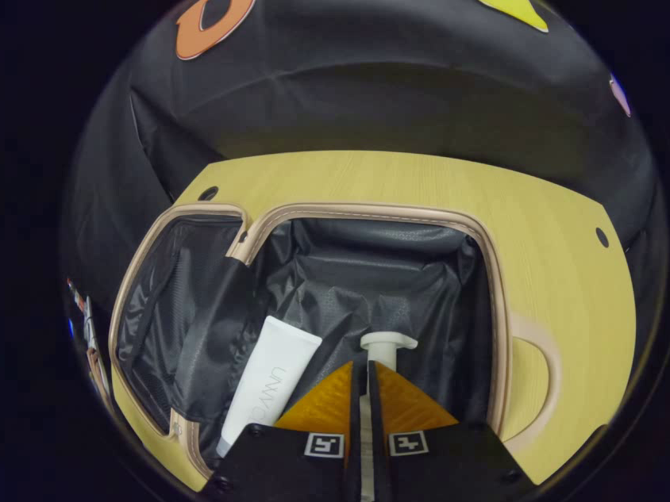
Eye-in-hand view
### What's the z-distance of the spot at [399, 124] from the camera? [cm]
46.1 centimetres

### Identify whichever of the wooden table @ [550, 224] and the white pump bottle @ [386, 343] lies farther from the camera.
The wooden table

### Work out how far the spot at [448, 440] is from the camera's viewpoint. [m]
0.053 metres

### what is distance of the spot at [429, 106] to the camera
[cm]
41.6 centimetres

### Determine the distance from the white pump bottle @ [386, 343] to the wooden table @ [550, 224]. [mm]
349 millimetres

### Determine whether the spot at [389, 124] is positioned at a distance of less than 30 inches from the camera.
Yes

